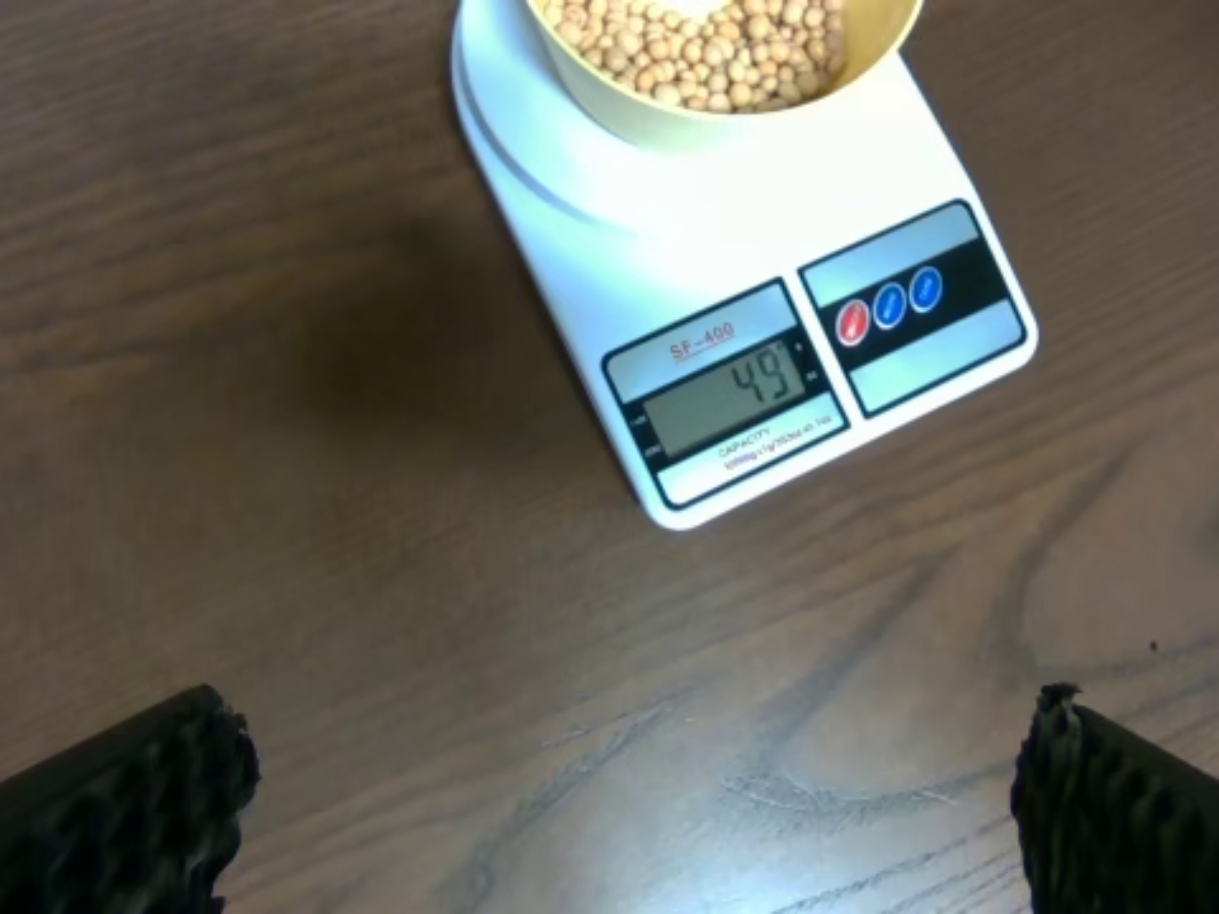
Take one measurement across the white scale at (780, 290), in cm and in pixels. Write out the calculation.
Physical span: about 15.1 cm
Opposite edges: (538, 283), (923, 100)
Span in pixels = sqrt((923 - 538)^2 + (283 - 100)^2) = 426 px
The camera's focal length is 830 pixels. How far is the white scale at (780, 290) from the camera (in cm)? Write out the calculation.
Depth = focal length * physical span / span in pixels = 830 * 15.1 / 426 = 29.4 cm
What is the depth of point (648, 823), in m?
0.262
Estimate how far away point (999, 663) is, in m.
0.280
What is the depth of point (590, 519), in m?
0.277
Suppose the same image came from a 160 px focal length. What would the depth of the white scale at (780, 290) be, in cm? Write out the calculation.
Depth = focal length * physical span / span in pixels = 160 * 15.1 / 426 = 5.7 cm
